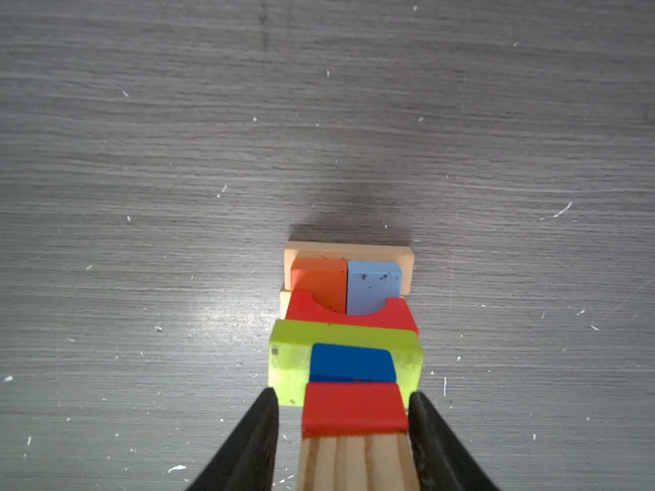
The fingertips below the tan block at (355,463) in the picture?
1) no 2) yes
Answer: 1
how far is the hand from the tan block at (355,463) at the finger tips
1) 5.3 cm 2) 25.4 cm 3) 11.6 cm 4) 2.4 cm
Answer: 4
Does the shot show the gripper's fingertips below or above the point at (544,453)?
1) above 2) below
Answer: 1
